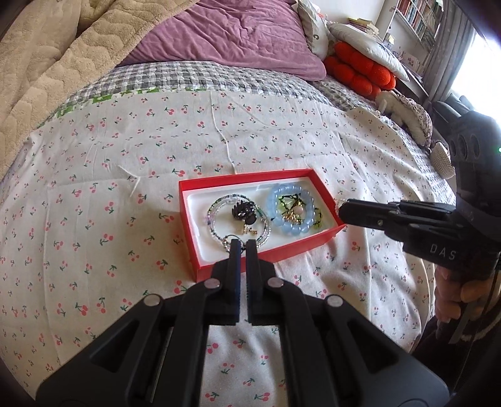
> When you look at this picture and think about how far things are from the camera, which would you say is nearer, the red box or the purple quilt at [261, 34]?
It looks like the red box is nearer.
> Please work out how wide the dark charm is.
Close to 2.3 centimetres.
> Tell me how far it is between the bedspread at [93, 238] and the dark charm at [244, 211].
That's roughly 17.9 centimetres.
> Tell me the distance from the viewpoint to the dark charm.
The depth is 19.4 centimetres.
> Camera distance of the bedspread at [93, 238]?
The camera is 16.9 centimetres from the bedspread at [93, 238].
